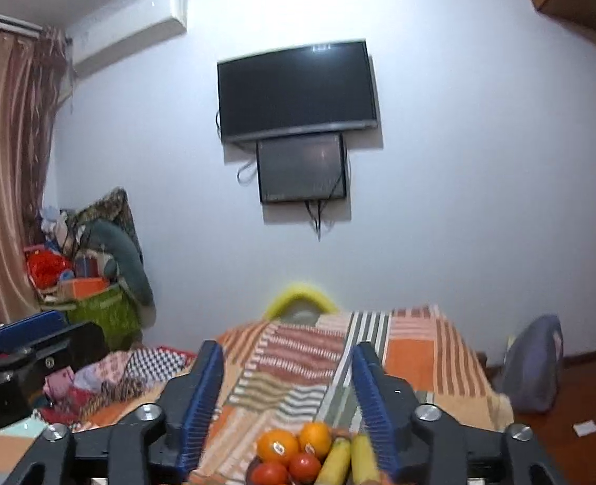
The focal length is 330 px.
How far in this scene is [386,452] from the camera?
6.9 centimetres

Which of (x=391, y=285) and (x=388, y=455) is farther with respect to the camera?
(x=391, y=285)

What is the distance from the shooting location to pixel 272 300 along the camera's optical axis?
1608 millimetres

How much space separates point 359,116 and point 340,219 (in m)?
0.476

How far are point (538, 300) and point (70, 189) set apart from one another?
2884 mm

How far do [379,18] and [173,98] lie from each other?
115.8 cm

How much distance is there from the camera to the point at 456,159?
134.5 centimetres

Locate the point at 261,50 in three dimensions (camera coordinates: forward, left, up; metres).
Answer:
(1.445, 0.173, 0.977)

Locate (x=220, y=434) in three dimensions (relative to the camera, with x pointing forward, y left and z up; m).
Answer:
(0.511, 0.142, -0.349)

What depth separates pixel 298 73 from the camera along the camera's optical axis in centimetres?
136.4

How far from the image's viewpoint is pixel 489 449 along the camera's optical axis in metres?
0.060

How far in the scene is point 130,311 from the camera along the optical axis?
1.649 metres

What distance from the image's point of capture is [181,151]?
1597 millimetres

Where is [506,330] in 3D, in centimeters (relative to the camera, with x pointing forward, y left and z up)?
(139.2, -108.4, -42.5)

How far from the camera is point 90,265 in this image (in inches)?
58.41

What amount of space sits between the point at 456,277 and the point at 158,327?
1.664 m

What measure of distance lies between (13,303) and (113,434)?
6.325ft

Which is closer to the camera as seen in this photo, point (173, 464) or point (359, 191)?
point (173, 464)

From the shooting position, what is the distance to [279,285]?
1592mm

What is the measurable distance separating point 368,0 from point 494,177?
1076mm

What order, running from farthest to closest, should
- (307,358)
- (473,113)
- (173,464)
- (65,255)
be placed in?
(65,255)
(473,113)
(307,358)
(173,464)

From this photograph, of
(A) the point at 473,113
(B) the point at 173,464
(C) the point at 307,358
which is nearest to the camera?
(B) the point at 173,464

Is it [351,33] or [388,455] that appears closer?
[388,455]
